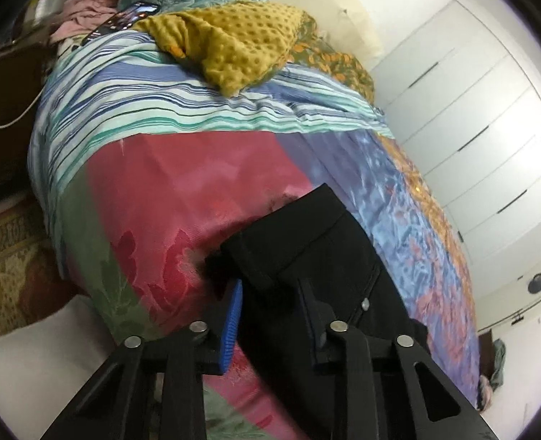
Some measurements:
**Question:** Please report the distance between the lens and the mustard blanket at 242,47.
**Answer:** 25.6 centimetres.

**Question:** Farther one, the surface at 418,77 or the metal button at 365,305?
**Answer:** The surface at 418,77.

**Question:** Compute the depth of the surface at 377,187 in camera coordinates.
**Answer:** 46.1 centimetres.

